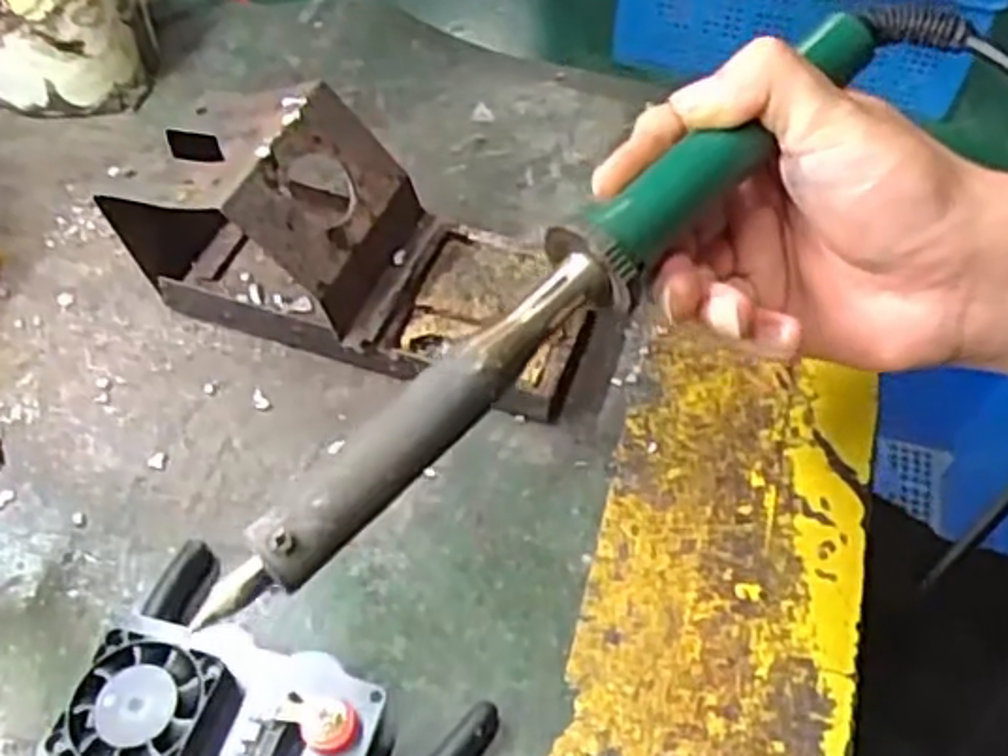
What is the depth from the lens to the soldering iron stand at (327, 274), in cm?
40.2
